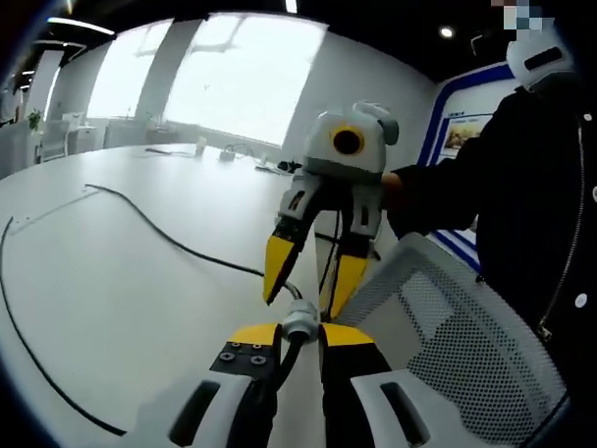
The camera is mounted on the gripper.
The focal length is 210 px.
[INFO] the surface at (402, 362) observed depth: 152 millimetres
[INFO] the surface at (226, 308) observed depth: 227 millimetres
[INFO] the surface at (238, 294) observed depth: 258 millimetres
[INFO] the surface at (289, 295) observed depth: 290 millimetres
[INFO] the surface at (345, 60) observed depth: 1780 millimetres
